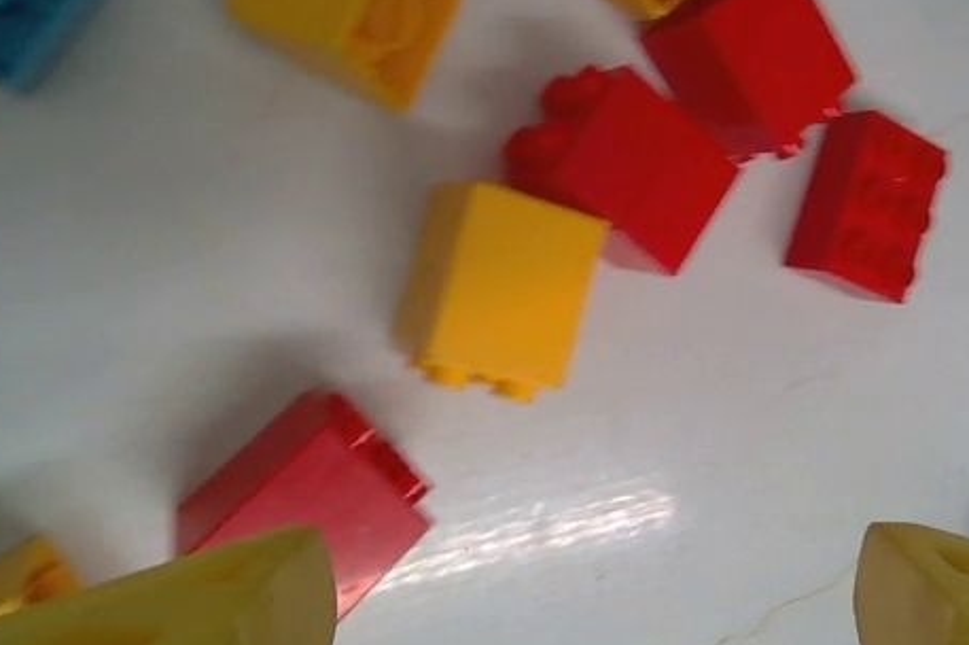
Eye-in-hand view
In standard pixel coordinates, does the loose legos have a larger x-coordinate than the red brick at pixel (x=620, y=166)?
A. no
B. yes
B.
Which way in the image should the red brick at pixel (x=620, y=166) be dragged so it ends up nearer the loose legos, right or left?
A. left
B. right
B.
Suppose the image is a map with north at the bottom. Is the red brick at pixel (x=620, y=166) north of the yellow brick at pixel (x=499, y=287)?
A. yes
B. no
B.
